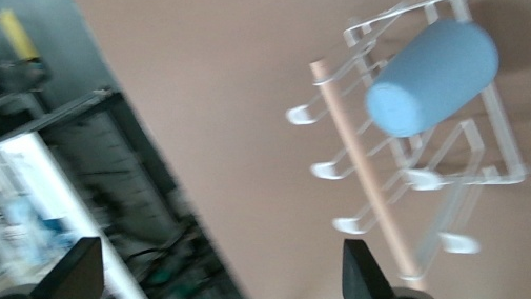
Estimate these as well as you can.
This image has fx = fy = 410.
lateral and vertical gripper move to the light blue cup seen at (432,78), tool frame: right 0.157 m; up 0.072 m
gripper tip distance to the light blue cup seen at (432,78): 0.241 m
